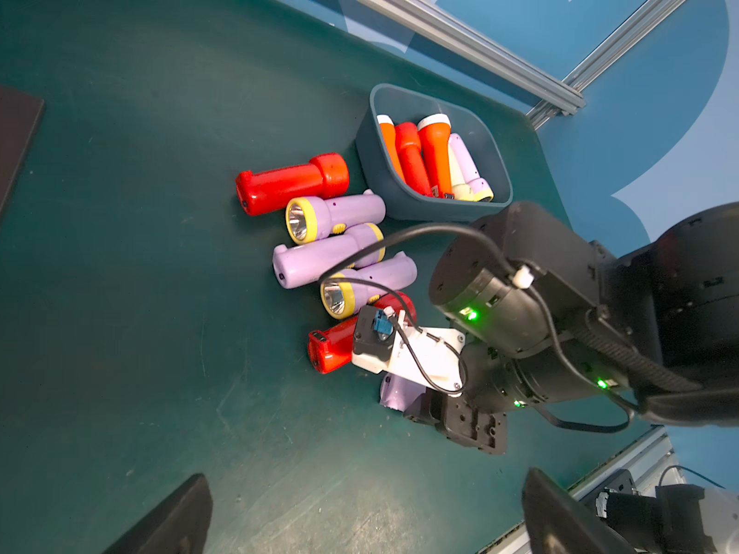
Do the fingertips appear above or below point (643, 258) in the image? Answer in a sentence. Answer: The fingertips appear below point (643, 258) in the image.
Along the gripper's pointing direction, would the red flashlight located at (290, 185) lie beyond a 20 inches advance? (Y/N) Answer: N
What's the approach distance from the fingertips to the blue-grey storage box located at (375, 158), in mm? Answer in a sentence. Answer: Projected onto the approach axis, the distance from the fingertips to the blue-grey storage box located at (375, 158) comes to 355 millimetres.
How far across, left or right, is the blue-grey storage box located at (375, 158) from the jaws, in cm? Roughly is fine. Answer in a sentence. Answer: Measured sideways from the fingers, the position of the blue-grey storage box located at (375, 158) is 1 centimetre to the right.
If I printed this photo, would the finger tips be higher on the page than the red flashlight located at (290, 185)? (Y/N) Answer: N.
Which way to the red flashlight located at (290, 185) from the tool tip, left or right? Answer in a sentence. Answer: The lateral correction needed for the red flashlight located at (290, 185) is to the left.
